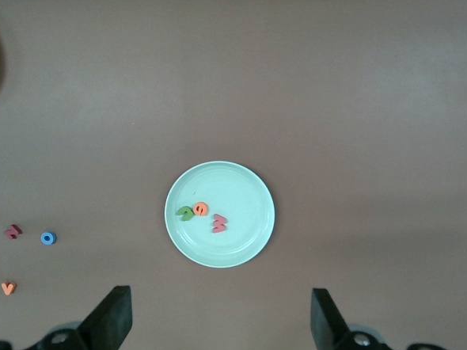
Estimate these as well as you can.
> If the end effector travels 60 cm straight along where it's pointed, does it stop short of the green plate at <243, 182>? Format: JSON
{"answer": false}
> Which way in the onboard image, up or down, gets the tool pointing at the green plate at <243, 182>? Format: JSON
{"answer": "up"}
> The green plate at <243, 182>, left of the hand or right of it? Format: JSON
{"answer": "right"}
